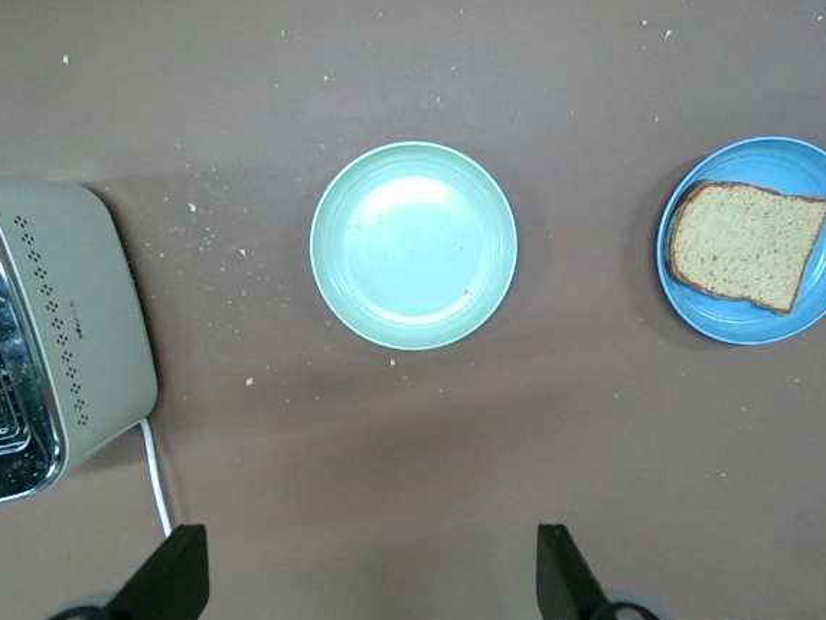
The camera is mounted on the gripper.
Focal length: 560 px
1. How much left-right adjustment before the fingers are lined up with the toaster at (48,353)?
0.256m to the left
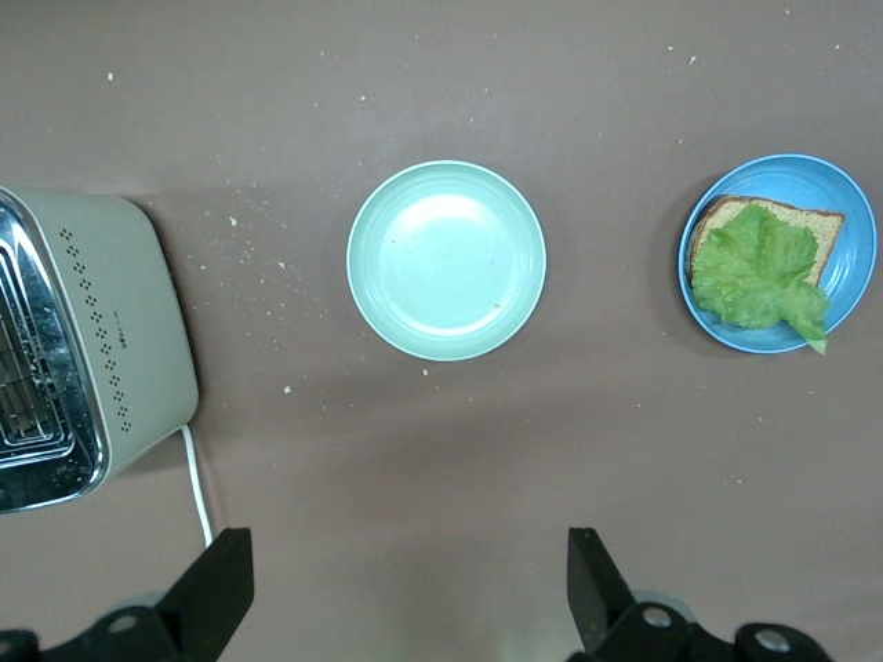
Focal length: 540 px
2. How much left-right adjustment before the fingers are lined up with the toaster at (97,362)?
0.258m to the left
